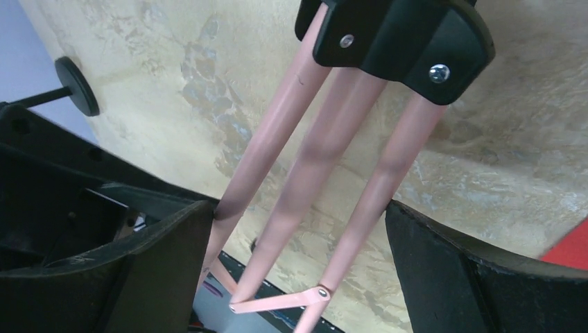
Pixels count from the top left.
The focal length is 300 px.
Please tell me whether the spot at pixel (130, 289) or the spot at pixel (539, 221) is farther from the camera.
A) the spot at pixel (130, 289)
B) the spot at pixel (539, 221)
B
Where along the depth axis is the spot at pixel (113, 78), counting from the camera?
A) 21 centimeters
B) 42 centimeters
B
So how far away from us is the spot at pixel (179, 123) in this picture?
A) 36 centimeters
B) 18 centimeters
A
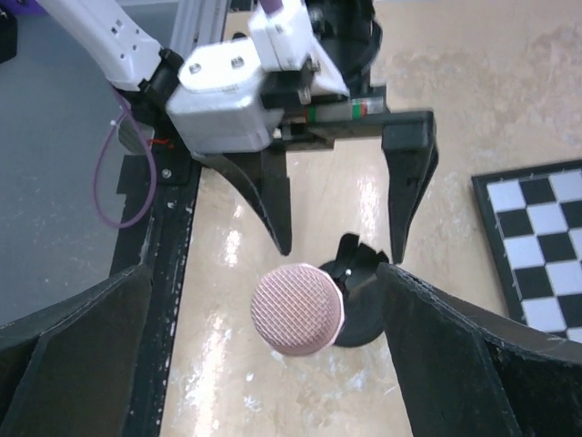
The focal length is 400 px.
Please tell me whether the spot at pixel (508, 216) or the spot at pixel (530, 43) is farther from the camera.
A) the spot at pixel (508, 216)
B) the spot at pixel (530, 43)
B
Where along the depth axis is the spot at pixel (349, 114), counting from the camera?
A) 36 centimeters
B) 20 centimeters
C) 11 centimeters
B
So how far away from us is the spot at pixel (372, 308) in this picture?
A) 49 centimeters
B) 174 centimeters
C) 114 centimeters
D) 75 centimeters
A
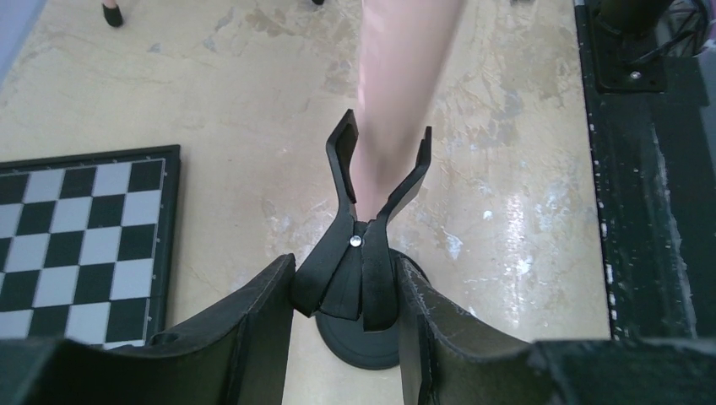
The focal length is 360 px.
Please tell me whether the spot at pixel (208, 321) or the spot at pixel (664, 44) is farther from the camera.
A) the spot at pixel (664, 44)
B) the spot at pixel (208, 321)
A
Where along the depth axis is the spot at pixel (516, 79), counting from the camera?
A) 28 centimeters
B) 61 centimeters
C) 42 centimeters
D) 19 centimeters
C
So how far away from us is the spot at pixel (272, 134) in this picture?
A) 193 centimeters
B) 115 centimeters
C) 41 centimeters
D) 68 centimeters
C
